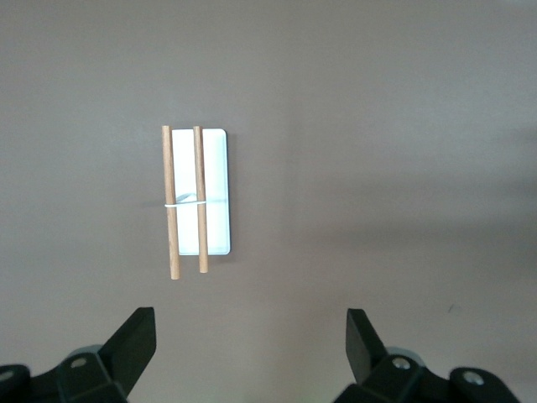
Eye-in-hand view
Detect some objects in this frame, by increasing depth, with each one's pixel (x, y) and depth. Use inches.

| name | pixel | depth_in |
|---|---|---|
| wooden stick | [174, 261] | 20.5 |
| wooden stick | [198, 131] | 21.1 |
| white rectangular plate | [214, 139] | 23.7 |

